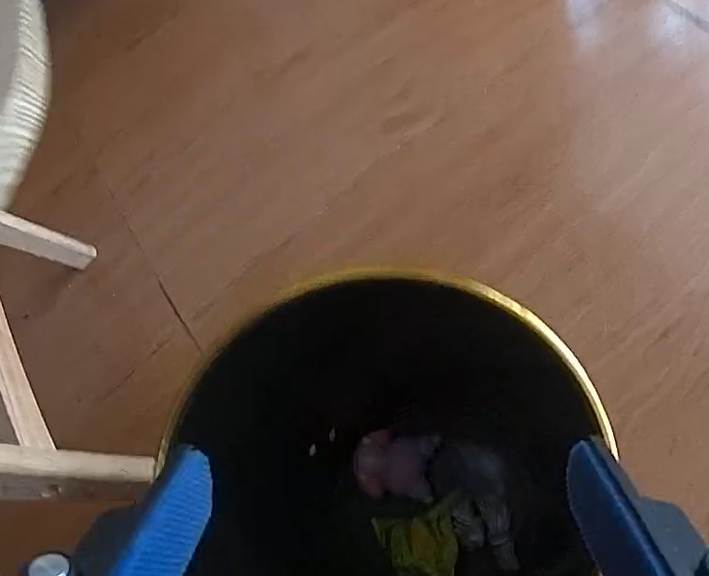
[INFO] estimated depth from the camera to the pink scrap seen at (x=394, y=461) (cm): 43.3
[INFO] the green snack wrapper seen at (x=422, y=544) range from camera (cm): 41.5
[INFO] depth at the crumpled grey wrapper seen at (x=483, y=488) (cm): 42.2
